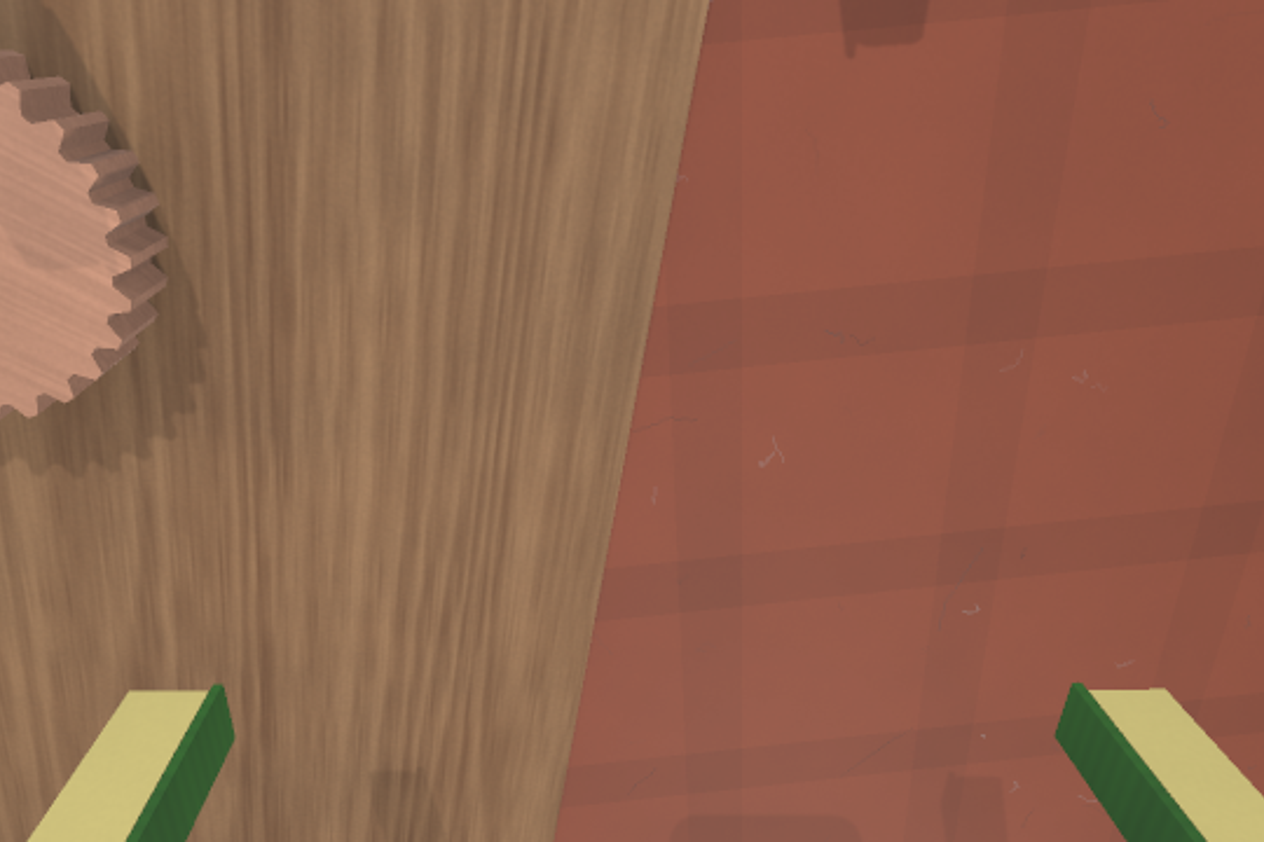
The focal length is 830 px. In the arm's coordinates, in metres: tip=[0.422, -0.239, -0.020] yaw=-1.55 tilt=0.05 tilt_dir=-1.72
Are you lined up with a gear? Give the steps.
Gear: pixel (10, 221)
Spot straight below the gripper: (611, 499)
Gap right in the image ≈ -0.088 m
Gap up in the image ≈ 0.056 m
Image right, in the arm's axes = (cos(yaw), sin(yaw)) = (cos(-1.55), sin(-1.55)) = (0.021, -1.000)
Image up, in the arm's axes = (-sin(yaw), cos(yaw)) = (1.000, 0.021)
Move = gap right × image right + gap up × image up = -0.088 × (0.021, -1.000) + 0.056 × (1.000, 0.021) = (0.054, 0.089) m
New position = tip + move = (0.422, -0.239) + (0.054, 0.089) = (0.476, -0.150) m
Distance to move = √(0.054² + 0.089²) = 0.104 m
Lined up (within 0.02 m)? 0.104 ≥ 0.02, so no
